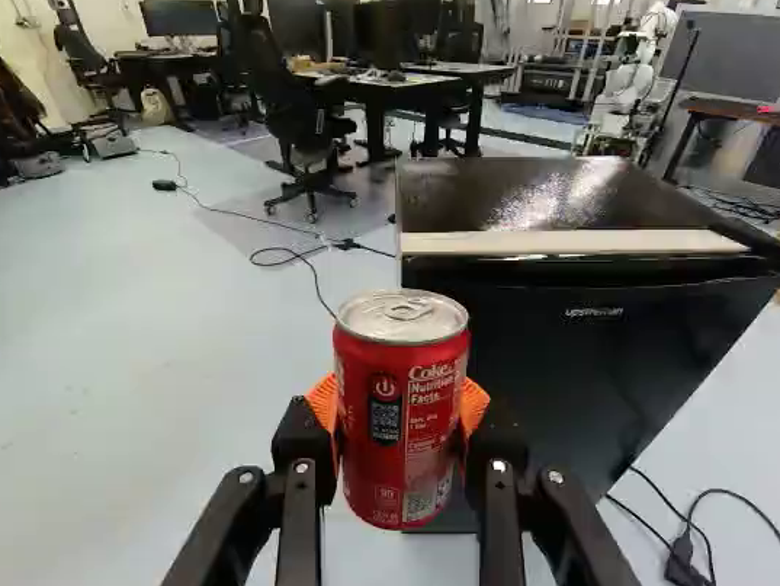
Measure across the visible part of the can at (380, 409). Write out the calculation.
True span ≈ 5.4 cm
Endpoints: (337, 409), (461, 409)
Span in the image = 461 - 337 = 124 px
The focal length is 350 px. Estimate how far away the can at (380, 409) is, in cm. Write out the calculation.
Distance = focal length × true span / span in the image = 350 × 5.4 / 124 = 15.2 cm
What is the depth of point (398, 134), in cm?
400.1
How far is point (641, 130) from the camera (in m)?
2.626
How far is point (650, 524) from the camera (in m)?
0.929
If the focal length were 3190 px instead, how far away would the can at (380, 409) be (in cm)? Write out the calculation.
Distance = focal length × true span / span in the image = 3190 × 5.4 / 124 = 138.9 cm
